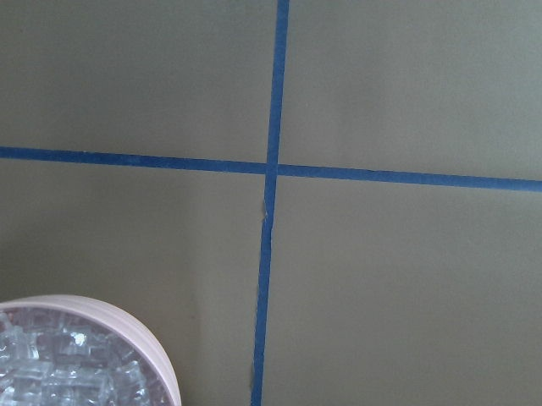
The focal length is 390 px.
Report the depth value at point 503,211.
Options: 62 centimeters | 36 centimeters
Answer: 36 centimeters
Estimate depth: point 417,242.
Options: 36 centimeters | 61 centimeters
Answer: 36 centimeters
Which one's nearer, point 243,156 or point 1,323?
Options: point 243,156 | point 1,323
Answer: point 1,323
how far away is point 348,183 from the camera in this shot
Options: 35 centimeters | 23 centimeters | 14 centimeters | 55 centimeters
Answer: 35 centimeters
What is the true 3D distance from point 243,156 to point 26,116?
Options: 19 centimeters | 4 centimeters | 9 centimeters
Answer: 19 centimeters
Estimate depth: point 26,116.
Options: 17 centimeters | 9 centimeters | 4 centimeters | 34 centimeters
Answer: 34 centimeters
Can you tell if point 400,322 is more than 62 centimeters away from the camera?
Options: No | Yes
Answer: No
